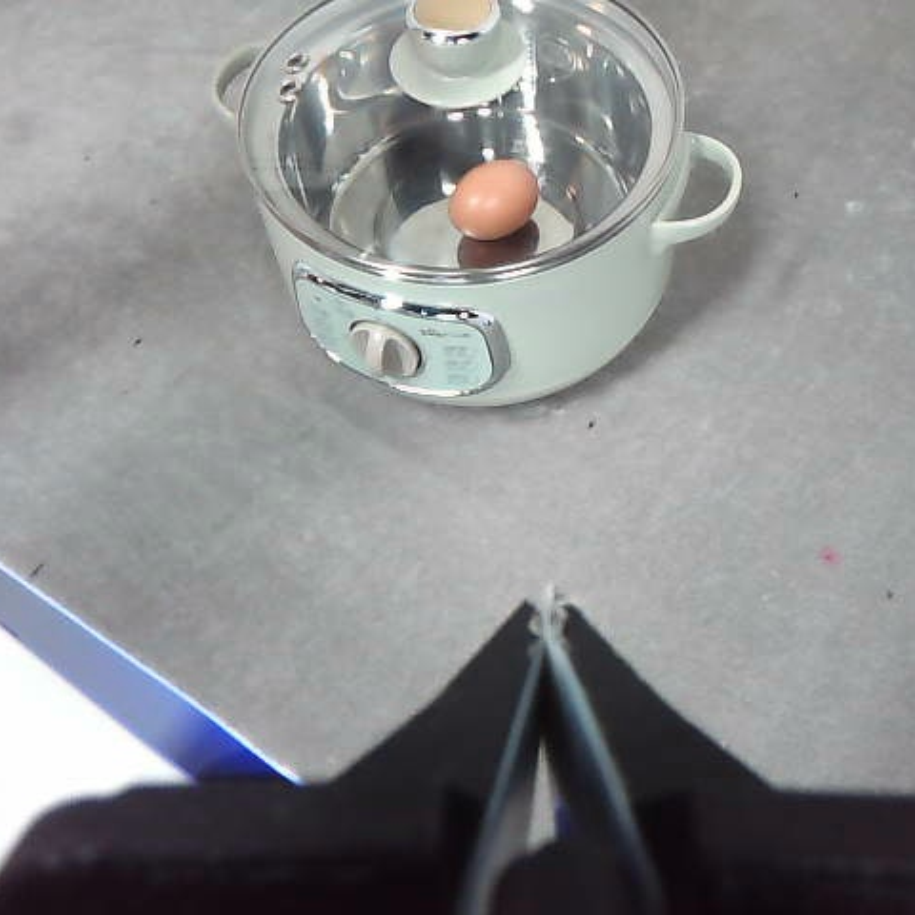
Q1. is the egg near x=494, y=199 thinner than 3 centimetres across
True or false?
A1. false

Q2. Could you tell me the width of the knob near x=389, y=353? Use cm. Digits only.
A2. 2.5

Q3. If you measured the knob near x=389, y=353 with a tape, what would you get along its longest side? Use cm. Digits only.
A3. 4.0

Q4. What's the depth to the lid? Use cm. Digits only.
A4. 53.8

